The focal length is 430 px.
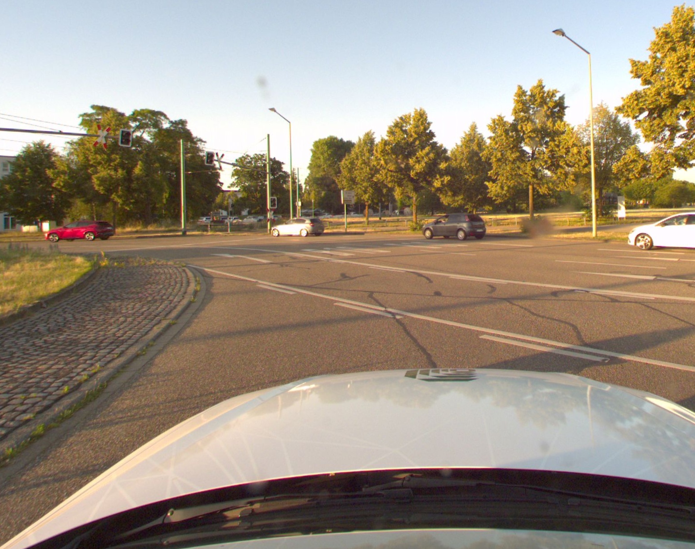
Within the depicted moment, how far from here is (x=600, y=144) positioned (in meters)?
26.7

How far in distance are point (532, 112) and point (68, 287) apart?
24191mm

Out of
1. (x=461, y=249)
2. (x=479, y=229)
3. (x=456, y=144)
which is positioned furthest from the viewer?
(x=456, y=144)

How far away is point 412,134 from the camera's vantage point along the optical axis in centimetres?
3141

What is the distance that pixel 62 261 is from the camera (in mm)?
14726

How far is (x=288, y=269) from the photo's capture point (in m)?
12.6

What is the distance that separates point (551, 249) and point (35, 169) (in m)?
55.5

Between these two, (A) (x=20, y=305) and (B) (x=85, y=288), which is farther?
(B) (x=85, y=288)

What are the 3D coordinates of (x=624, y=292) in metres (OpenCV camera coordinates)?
(5.02, 0.39, 7.20)

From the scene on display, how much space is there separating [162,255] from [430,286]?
13842mm

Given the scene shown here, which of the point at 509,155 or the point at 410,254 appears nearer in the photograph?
the point at 410,254

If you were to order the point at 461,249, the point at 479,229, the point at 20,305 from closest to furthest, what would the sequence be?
the point at 20,305, the point at 461,249, the point at 479,229

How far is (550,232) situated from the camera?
23.8 m

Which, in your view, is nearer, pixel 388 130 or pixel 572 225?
pixel 572 225

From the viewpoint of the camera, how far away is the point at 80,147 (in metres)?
43.5

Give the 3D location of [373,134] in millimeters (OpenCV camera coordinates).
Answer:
(2840, -14550, 44876)

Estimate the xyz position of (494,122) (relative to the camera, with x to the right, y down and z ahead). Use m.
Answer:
(8.49, -8.59, 23.14)

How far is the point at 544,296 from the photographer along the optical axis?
7.21m

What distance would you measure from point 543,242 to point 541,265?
9315mm

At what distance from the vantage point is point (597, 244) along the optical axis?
55.7 ft

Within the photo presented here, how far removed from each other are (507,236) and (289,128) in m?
22.5

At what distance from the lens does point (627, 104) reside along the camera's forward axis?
1704 centimetres

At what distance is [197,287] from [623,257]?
38.7ft
